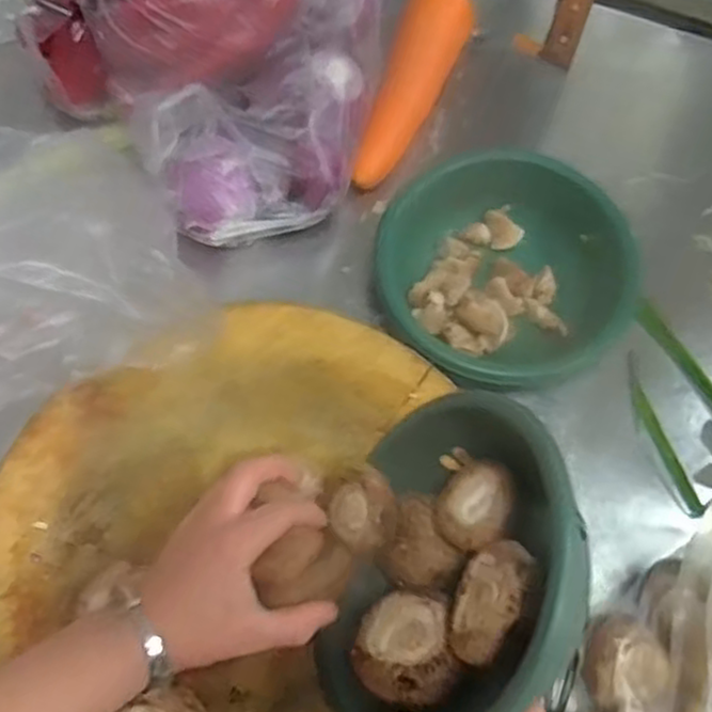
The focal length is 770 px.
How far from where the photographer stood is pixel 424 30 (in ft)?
2.23

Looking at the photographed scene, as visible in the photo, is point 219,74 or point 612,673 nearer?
point 612,673

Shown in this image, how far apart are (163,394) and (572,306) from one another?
356mm

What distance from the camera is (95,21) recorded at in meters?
0.60

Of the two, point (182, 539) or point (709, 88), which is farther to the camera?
point (709, 88)

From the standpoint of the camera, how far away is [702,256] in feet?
2.29

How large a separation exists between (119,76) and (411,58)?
9.96 inches

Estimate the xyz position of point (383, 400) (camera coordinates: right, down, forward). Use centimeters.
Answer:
(2.0, 3.3, 56.0)

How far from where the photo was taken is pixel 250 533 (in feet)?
1.41

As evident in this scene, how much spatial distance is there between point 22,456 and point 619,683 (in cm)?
43.0

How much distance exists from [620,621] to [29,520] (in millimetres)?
409

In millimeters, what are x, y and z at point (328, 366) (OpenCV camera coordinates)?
(-21, 8, 566)

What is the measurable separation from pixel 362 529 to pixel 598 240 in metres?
0.33

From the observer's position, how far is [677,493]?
0.61 metres

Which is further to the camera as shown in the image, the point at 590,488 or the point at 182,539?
the point at 590,488

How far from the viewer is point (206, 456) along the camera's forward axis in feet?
1.74

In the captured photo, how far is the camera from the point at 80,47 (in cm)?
66.2

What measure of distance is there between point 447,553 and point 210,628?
0.15 metres

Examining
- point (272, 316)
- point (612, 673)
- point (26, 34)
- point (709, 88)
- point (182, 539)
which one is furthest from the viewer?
point (709, 88)

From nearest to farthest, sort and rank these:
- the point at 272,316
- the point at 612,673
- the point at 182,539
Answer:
the point at 182,539 < the point at 612,673 < the point at 272,316

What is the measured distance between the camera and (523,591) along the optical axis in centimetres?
40.3

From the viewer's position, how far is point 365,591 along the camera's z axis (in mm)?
496

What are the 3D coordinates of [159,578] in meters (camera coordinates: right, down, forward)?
(-0.111, 0.126, 0.429)
